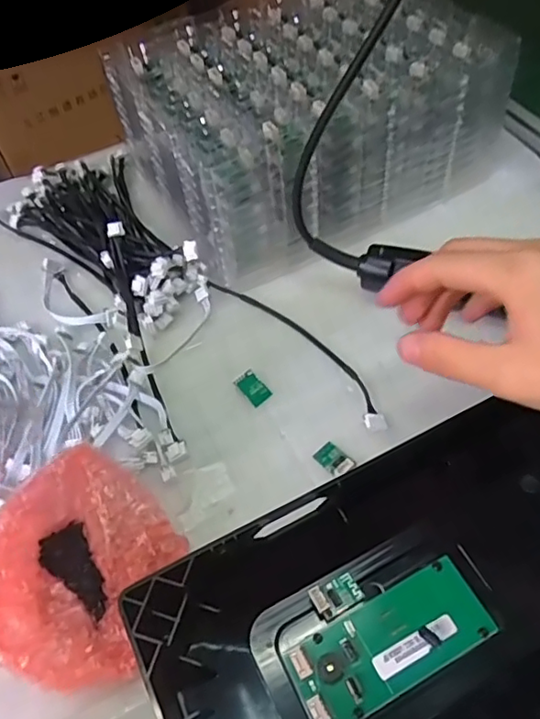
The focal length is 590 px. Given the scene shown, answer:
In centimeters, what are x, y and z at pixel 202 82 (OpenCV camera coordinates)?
(-5.5, -22.5, 48.4)

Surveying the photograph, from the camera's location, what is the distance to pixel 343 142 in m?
0.452

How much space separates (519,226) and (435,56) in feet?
0.525

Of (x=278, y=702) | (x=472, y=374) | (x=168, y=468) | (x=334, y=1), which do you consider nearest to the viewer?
(x=472, y=374)

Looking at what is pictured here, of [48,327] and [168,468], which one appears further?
[48,327]

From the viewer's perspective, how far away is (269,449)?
0.399 m

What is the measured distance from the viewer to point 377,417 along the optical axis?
0.398m

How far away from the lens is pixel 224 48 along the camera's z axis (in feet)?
1.665

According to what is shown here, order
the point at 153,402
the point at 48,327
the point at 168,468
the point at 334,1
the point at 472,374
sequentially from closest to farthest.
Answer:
1. the point at 472,374
2. the point at 168,468
3. the point at 153,402
4. the point at 48,327
5. the point at 334,1

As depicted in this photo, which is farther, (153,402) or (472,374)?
(153,402)

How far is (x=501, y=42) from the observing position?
474 mm

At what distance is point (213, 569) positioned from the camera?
13.18 inches

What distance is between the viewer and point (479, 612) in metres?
0.323

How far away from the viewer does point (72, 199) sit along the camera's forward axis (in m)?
0.548

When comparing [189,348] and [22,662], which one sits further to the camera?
[189,348]

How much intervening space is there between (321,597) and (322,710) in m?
0.055

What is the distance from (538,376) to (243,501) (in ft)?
0.653

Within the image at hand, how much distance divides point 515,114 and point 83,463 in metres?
0.555

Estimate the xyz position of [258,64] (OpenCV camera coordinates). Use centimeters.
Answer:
(-0.9, -24.2, 48.7)

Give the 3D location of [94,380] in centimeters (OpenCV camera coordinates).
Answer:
(-12.6, 1.5, 42.6)

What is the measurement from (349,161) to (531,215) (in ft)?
0.590

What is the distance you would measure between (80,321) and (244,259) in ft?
0.464

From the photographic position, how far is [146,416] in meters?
0.412
